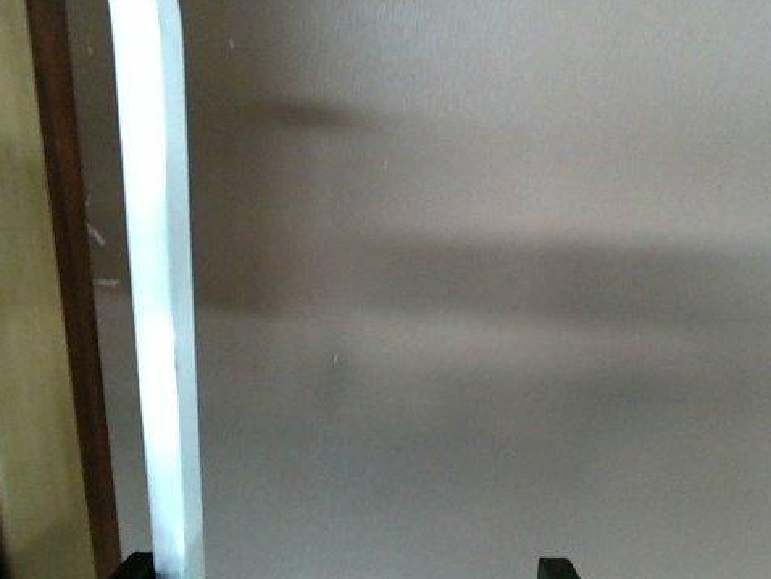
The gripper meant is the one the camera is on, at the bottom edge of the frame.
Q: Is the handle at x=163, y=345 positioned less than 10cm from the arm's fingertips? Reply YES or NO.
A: YES
